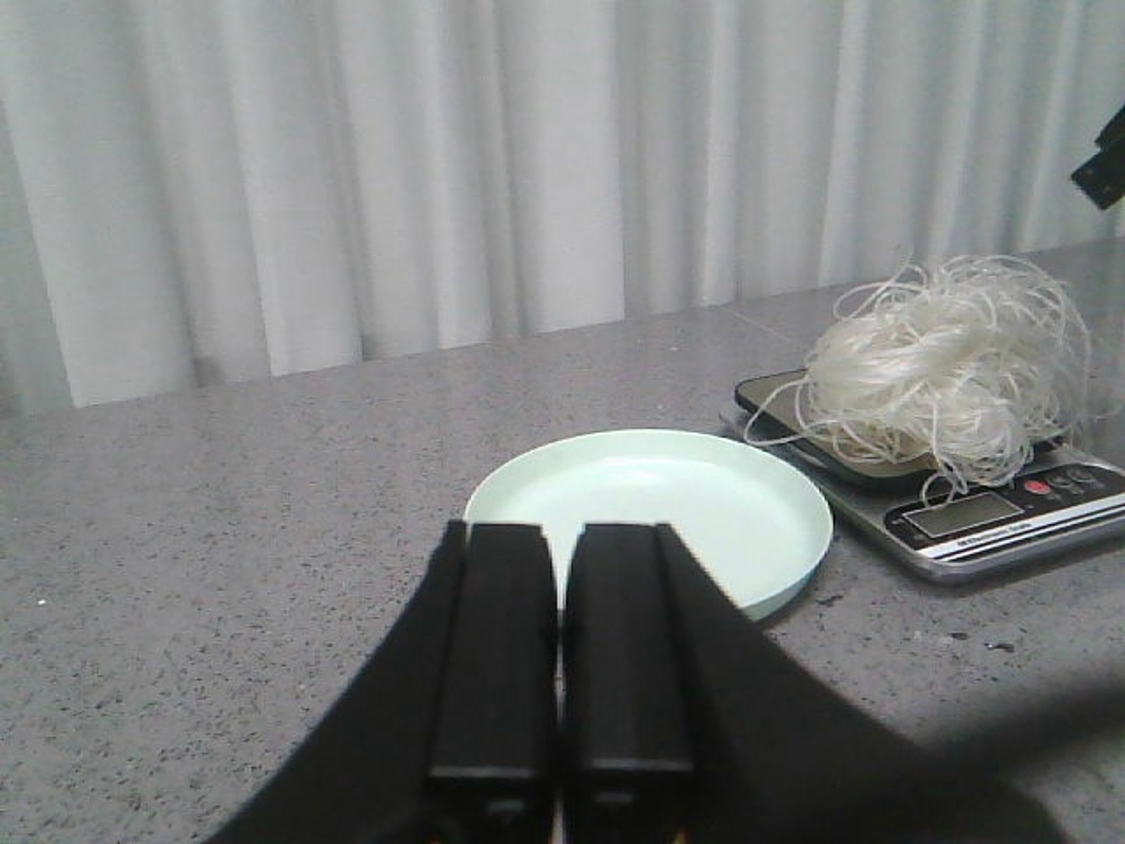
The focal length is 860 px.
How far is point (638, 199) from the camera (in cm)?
81.0
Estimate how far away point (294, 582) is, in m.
0.432
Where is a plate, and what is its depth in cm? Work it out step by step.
Pixel: (774, 554)
Opposite edges: (463, 515), (833, 529)
Apparent size = √((833 - 463)² + (529 - 515)²) = 370 px
True size ≈ 18.3 cm
Distance from the camera = focal length · true size / apparent size = 860 · 18.3 / 370 = 42.5 cm
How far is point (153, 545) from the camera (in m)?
0.472
